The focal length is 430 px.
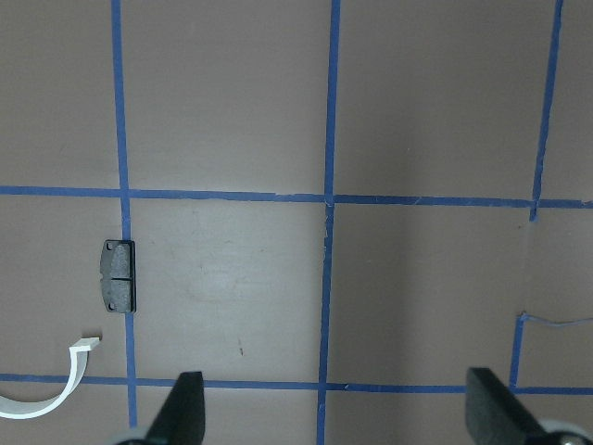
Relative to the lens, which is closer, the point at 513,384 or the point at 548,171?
the point at 548,171

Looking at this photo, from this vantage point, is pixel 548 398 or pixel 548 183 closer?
pixel 548 183

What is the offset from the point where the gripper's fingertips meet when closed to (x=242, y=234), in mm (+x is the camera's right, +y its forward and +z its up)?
(-80, 349, 46)

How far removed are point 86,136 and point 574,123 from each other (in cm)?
55.7

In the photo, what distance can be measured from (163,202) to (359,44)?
11.25 inches

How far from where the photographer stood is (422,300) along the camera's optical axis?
1.716ft

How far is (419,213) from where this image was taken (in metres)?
0.505

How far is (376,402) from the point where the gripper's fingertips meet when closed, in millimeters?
430

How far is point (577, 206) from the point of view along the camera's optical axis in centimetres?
50.5

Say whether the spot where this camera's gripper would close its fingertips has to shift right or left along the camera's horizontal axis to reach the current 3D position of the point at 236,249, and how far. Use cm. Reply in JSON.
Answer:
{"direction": "left", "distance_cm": 8.7}

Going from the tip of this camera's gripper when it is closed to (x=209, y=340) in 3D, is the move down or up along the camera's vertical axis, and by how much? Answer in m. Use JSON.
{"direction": "down", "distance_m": 0.087}

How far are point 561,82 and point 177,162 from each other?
0.443 metres

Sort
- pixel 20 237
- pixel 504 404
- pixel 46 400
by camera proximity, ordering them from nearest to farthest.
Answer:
pixel 504 404, pixel 20 237, pixel 46 400

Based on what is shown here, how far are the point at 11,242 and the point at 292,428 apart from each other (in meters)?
0.414

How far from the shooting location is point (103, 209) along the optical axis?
505mm

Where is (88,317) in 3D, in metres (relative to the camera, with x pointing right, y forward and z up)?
(-0.258, 0.527, -0.114)

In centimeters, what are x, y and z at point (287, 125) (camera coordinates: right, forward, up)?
(-1.3, 48.8, 11.2)

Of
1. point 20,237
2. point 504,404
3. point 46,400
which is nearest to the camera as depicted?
point 504,404

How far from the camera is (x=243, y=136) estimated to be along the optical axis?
0.490 metres

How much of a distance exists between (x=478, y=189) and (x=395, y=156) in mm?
106

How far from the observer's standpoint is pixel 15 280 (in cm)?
51.9

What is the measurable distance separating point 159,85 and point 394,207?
30.0cm

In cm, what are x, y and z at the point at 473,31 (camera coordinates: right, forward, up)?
(19.1, 47.1, 21.1)

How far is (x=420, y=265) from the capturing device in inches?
20.30

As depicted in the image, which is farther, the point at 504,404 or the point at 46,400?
the point at 46,400

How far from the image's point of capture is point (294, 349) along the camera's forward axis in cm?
53.4

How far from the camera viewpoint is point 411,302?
1.717ft
